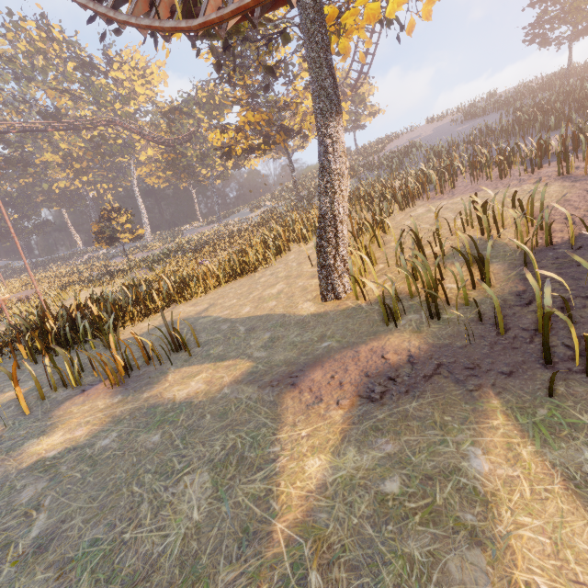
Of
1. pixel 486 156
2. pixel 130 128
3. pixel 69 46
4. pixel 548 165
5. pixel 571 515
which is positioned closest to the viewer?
pixel 571 515

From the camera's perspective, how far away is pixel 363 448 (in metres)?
3.25

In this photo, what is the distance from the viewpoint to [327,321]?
21.4 feet

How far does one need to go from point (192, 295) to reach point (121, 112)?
186 ft

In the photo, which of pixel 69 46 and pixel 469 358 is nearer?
pixel 469 358

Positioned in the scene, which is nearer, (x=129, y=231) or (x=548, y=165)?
(x=548, y=165)

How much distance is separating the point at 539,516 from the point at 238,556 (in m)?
2.43

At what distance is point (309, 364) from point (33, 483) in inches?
164

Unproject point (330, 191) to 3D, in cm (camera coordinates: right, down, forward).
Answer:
(82, -230, 661)

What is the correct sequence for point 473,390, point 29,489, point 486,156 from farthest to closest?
point 486,156
point 29,489
point 473,390

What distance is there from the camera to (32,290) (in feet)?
109

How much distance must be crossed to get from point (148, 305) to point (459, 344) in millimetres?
11501

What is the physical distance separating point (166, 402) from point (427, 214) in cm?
1092

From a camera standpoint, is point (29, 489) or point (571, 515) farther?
point (29, 489)

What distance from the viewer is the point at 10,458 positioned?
4.61 metres

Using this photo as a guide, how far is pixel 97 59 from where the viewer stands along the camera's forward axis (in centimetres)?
4634

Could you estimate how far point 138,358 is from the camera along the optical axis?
766 cm

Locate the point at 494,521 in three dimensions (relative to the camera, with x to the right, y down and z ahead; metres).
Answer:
(1.58, 1.79, 2.32)

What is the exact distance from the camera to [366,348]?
5074 millimetres

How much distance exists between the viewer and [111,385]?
20.6 feet

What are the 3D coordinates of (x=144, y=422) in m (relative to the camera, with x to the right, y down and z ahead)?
(-2.45, 2.10, 4.82)

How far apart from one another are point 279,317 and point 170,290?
24.8ft

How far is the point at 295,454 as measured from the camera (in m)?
3.41
